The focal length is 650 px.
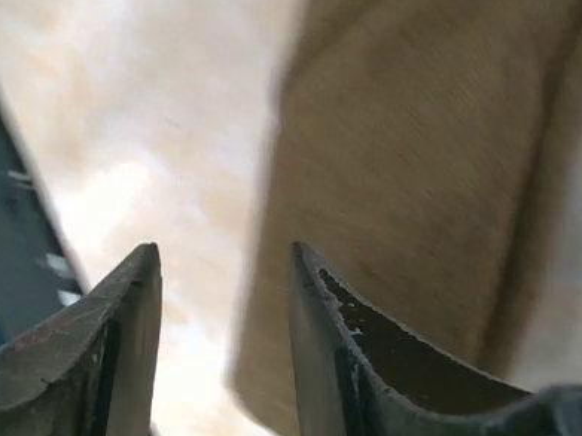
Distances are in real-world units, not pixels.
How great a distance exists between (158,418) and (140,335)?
168 millimetres

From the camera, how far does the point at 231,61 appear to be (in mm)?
222

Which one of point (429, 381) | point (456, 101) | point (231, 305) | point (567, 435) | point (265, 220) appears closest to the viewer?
point (567, 435)

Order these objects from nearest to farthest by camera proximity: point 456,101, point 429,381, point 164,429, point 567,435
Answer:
point 567,435 → point 429,381 → point 456,101 → point 164,429

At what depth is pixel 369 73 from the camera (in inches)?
7.32

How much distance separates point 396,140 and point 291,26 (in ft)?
0.18

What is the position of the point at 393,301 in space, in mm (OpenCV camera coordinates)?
(29, 24, 193)

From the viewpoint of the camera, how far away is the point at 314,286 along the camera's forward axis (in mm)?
114

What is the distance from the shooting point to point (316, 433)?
9.6 cm

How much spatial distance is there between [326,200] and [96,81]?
4.60 inches

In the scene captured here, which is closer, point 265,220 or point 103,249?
point 265,220

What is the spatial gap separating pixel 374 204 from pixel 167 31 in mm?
105

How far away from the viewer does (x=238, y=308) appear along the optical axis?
23.3cm

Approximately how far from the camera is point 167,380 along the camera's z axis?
253mm

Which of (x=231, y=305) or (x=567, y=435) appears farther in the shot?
(x=231, y=305)

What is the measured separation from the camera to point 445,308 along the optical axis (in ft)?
0.61

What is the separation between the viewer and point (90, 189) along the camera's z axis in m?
0.26

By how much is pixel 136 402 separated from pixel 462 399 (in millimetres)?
54

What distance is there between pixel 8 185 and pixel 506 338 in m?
0.22

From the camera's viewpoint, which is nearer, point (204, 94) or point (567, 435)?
point (567, 435)

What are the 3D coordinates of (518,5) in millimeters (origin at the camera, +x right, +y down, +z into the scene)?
(59, -56, 168)

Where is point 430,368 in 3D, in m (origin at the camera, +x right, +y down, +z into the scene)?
(0.017, 0.018, 0.082)

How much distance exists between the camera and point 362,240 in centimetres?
19.5
